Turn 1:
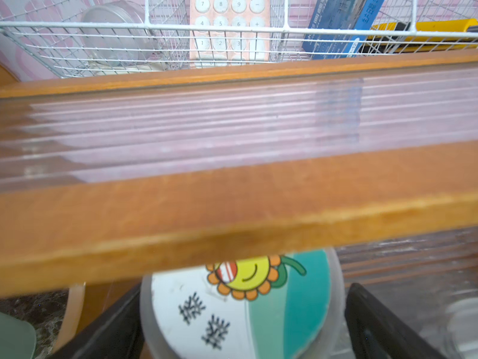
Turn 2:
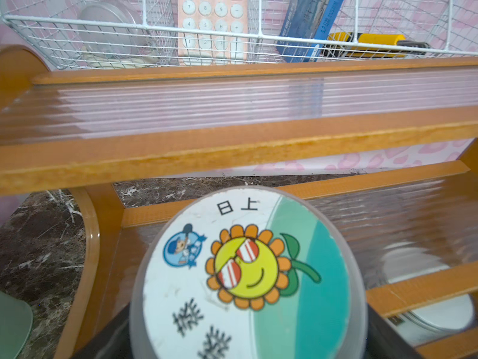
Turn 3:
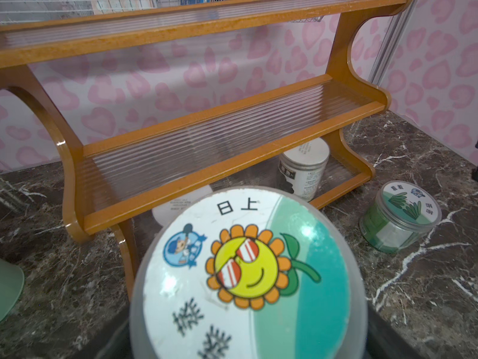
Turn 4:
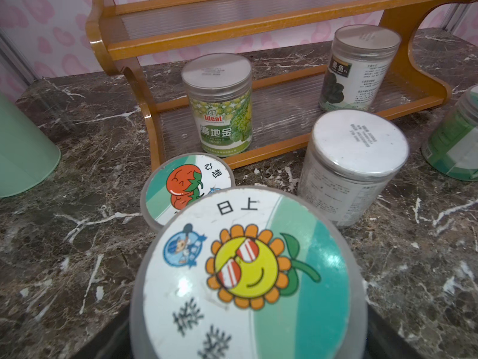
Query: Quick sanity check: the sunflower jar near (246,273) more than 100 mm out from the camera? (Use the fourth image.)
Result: no
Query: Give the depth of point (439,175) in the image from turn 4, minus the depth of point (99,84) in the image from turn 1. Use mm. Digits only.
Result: 162
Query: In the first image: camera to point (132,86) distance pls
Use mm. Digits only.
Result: 107
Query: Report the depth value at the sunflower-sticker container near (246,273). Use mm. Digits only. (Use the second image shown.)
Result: 70
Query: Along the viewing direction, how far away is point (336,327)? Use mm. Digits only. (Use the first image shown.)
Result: 69
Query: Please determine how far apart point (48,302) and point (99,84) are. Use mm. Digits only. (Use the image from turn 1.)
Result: 368
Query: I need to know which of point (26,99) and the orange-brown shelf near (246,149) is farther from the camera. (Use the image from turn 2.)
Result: point (26,99)
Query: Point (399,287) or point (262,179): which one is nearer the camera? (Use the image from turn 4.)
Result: point (399,287)
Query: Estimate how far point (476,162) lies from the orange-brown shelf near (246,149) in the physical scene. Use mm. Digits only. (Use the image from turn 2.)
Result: 379
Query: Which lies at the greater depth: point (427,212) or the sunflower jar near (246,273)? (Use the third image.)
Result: point (427,212)
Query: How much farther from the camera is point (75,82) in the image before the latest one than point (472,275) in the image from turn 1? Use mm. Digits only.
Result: 151
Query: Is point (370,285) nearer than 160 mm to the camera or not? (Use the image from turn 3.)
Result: no
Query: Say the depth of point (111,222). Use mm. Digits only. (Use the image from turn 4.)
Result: 264
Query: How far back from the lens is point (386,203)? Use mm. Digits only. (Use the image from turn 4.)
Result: 248
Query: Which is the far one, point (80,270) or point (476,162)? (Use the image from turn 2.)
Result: point (80,270)
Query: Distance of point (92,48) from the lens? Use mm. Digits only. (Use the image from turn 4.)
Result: 175
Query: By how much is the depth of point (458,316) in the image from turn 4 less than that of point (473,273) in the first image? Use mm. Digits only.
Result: 115
